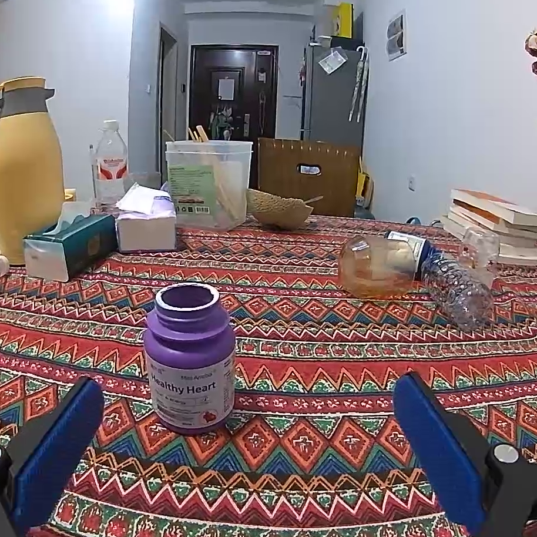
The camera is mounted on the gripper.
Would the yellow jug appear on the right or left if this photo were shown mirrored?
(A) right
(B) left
(A) right

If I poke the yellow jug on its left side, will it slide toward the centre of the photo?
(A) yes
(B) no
(A) yes

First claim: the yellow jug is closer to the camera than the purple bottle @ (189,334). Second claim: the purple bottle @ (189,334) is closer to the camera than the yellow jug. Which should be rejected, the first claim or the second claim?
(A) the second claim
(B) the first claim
(B) the first claim

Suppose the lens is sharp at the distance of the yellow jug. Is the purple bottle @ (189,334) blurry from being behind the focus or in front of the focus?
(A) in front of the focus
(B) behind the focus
(A) in front of the focus

